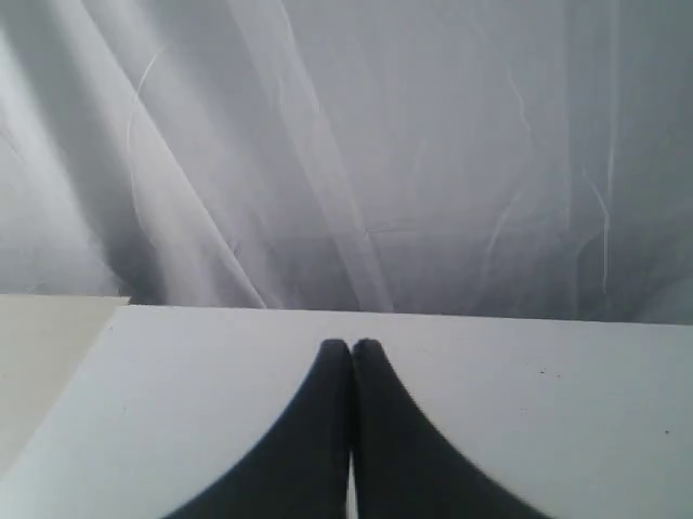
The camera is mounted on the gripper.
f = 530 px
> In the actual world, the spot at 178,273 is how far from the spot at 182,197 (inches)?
8.1 inches
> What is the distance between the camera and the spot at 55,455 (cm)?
71.5 centimeters
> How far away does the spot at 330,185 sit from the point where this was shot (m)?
0.763 meters
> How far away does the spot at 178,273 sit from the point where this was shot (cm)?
101.1 centimeters
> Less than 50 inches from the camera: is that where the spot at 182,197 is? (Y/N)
Y
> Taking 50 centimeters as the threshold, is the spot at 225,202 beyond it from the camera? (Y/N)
Y
